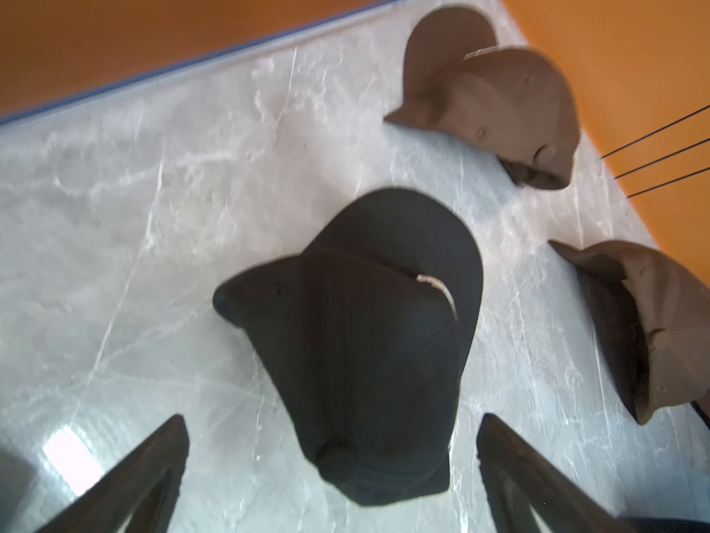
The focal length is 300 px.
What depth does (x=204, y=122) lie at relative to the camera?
21.9cm

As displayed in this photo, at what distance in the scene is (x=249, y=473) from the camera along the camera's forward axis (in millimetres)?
184

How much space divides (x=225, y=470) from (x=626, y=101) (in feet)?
2.083

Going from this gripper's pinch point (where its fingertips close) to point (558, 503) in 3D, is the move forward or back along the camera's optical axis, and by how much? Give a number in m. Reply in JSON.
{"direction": "back", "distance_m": 0.029}

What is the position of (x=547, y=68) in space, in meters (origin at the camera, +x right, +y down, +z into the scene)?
(0.154, -0.149, 0.248)

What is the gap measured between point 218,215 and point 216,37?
15.0cm

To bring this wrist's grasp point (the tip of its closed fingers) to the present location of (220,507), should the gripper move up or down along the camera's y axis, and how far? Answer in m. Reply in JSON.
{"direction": "down", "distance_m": 0.085}

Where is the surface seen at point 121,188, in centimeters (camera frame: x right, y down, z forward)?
(-15.4, -4.8, 18.5)

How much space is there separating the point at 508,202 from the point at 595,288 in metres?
0.154

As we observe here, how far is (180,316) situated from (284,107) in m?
0.180

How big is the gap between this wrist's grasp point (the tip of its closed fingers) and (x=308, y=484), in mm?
135

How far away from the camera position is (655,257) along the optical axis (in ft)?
0.955

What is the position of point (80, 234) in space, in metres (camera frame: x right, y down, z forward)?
(-0.167, -0.018, 0.171)

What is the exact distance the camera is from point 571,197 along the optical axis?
41.0 centimetres

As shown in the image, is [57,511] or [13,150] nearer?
[57,511]

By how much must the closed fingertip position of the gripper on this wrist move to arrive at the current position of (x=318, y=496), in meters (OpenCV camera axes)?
(-0.019, 0.094, 0.103)

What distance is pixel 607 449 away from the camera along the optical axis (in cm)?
33.1

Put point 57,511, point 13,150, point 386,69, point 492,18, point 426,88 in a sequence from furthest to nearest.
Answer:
point 492,18, point 386,69, point 426,88, point 13,150, point 57,511

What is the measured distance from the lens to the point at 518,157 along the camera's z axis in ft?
0.826

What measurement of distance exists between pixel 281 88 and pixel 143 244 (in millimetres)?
166

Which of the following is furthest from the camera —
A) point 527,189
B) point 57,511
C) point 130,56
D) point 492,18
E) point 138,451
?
point 492,18

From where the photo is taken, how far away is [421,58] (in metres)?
0.328

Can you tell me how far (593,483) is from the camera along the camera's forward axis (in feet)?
1.023

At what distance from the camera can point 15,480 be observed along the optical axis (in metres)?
0.139

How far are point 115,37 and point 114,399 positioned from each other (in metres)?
0.229

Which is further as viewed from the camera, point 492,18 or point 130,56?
point 492,18

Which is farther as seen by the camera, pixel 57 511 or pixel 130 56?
pixel 130 56
